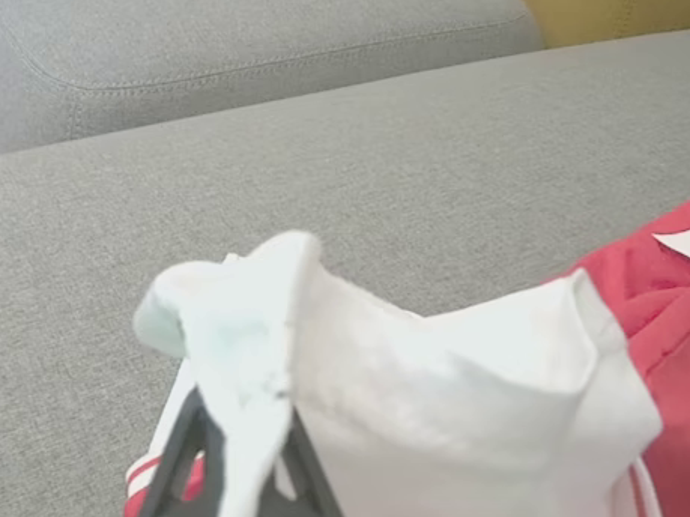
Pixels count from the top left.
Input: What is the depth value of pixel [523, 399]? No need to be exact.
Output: It's about 12 centimeters away.
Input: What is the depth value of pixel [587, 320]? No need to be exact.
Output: It's about 14 centimeters away.
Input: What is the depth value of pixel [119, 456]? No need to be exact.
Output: It's about 25 centimeters away.
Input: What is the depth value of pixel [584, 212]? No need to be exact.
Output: It's about 41 centimeters away.
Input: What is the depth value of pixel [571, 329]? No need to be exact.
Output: It's about 13 centimeters away.
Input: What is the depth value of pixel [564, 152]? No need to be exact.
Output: It's about 46 centimeters away.
